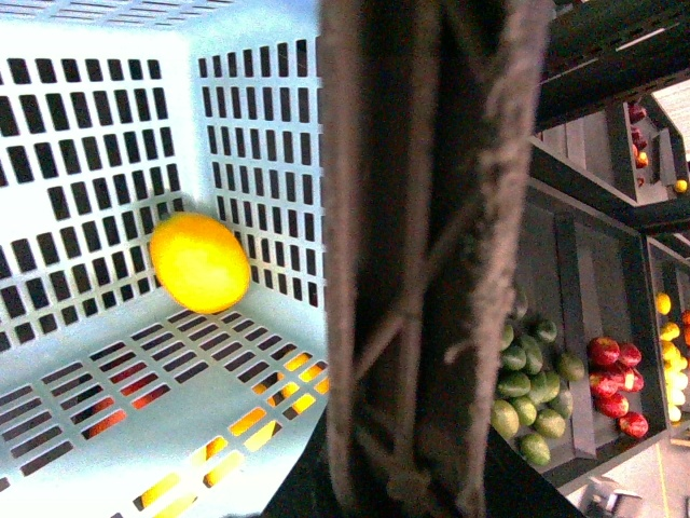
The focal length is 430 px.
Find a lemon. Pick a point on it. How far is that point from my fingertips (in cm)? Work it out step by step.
Where the fingertips would meet: pixel (382, 355), depth: about 10.2 cm
Lemon: pixel (199, 261), depth: about 28.4 cm
Ahead = object depth - fingertip depth = 28.4 - 10.2 = 18.2 cm
Right of the fingertips: about -10.5 cm
Down from the fingertips: about -2.4 cm
Total distance = sqrt(ahead^2 + right^2 + down^2) = sqrt(18.2^2 + (-10.5)^2 + (-2.4)^2) = 21.1 cm
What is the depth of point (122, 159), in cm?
27.6
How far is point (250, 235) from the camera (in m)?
0.310
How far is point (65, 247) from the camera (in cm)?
26.7
